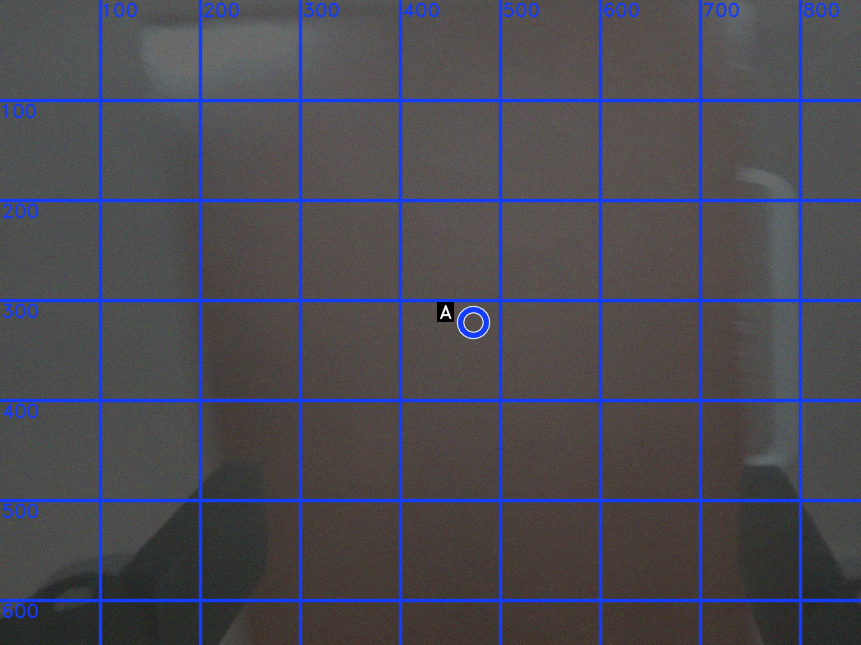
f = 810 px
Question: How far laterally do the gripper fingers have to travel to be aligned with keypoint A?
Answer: Left 2.6 centimeters.

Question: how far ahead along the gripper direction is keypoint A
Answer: 20.7 centimeters.

